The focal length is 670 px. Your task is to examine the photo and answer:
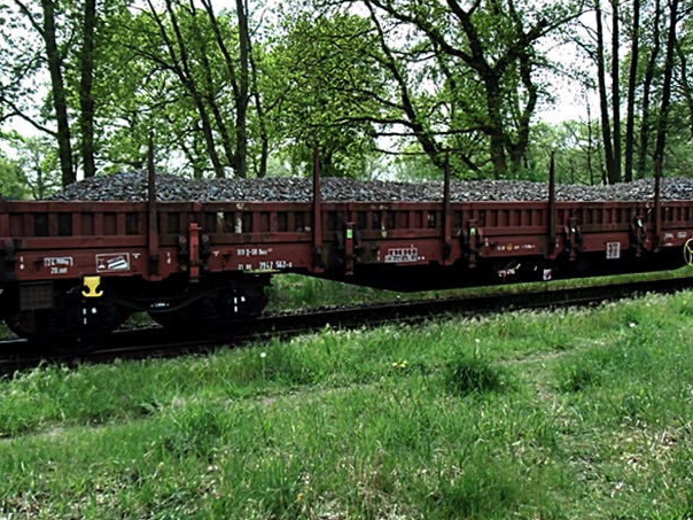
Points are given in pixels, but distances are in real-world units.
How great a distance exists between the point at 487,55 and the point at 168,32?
12251 millimetres

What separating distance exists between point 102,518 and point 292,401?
2.41 metres

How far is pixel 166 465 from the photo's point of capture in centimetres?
433

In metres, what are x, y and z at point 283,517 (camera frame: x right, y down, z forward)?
(-0.34, 1.43, 3.71)

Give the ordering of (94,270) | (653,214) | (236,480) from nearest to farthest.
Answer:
(236,480), (94,270), (653,214)

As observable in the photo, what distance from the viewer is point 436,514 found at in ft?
12.1

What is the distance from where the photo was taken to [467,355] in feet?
21.5

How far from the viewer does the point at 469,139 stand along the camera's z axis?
25673 millimetres

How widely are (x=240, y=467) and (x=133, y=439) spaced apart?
3.53ft

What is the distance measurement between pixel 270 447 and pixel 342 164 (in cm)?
2128

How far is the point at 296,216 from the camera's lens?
8.98 metres

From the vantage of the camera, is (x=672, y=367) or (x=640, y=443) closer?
(x=640, y=443)

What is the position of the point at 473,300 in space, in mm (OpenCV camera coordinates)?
(2251, 713, 11688)

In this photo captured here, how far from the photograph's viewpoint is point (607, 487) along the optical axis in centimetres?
402

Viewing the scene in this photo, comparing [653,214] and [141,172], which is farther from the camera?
[653,214]

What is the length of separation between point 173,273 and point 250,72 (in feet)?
64.5

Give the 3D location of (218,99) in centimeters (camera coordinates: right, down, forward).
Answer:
(-507, -642, 2748)

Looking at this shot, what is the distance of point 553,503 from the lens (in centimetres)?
374

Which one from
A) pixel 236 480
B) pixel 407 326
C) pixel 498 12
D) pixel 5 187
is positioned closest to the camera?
pixel 236 480

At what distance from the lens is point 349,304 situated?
12.1 meters

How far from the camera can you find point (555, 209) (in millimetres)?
11179

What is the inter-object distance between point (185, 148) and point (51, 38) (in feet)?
39.3

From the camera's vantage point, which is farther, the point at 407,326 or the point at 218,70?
the point at 218,70
